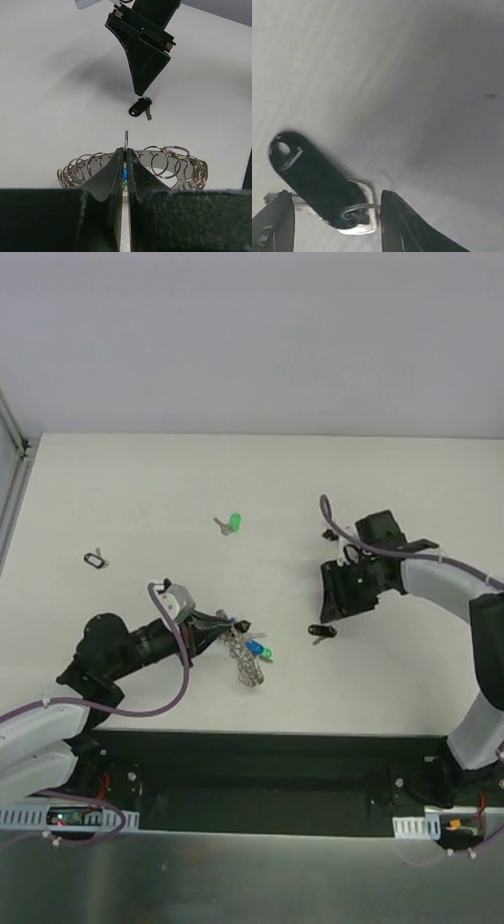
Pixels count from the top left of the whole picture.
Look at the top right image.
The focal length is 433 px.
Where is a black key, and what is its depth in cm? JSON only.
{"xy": [315, 180], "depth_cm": 17.3}
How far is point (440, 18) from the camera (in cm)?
13.3
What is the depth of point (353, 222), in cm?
17.4
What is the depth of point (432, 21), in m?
0.134
